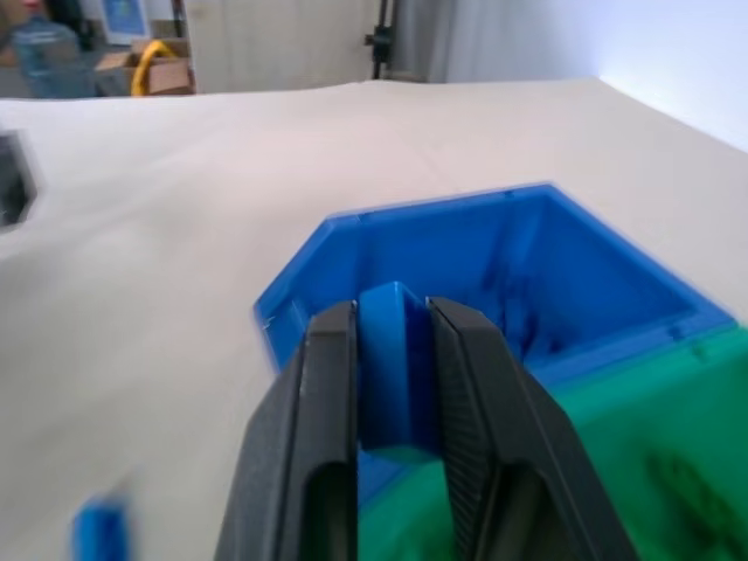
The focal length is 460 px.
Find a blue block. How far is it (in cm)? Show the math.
Position in the image: (386, 350)
Edge pixels: (397, 282), (399, 446)
Size in the image = sqrt((399 - 397)**2 + (446 - 282)**2) = 164 px
Actual size ~ 3.0 cm
Depth = focal length * actual size / size in the image = 460 * 3.0 / 164 = 8.4 cm
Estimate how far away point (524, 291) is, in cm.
30.1
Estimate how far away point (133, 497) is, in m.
0.206
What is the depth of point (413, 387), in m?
0.078
